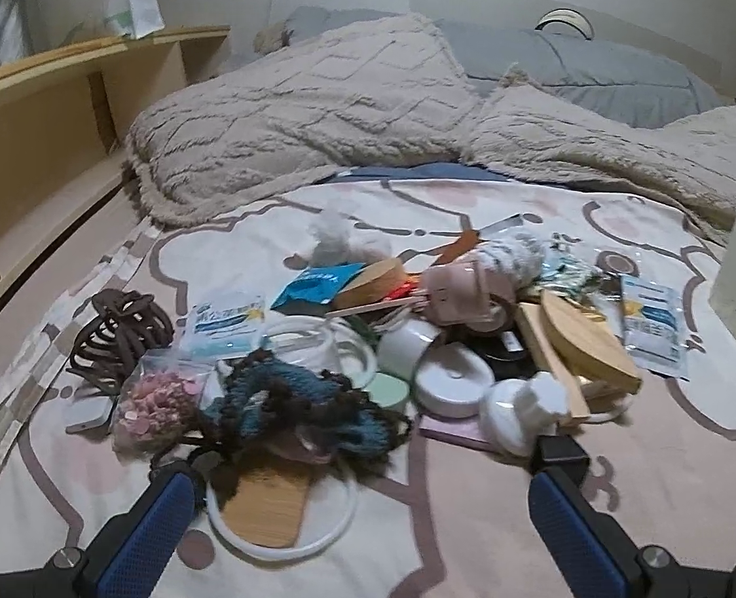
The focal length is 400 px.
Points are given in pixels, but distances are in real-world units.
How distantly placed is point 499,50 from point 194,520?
99.5 centimetres

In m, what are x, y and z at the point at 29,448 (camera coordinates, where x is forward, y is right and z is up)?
(0.187, -0.231, -0.091)

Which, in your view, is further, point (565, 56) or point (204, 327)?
point (565, 56)

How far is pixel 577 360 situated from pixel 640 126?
861mm

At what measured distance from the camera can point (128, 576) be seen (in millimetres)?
59

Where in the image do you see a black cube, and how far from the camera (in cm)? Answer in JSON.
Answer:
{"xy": [558, 455], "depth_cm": 18.8}

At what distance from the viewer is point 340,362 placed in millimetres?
252

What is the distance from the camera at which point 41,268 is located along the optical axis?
437mm

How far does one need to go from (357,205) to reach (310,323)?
238 millimetres

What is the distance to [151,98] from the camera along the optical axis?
32.80 inches

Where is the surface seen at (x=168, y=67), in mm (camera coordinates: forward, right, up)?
(788, -475, 593)

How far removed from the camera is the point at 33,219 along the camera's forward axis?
544 millimetres

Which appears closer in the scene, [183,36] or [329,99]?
[329,99]

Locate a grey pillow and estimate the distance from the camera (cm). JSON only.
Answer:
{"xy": [611, 72], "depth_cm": 72.9}

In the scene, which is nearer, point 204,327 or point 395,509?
point 395,509

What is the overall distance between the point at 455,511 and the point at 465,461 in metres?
0.033

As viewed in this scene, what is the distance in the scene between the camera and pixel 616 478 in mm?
191

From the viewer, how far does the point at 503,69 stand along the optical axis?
0.770m

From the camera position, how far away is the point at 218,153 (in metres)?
0.479

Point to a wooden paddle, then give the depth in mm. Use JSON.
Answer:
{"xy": [274, 511], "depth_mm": 182}
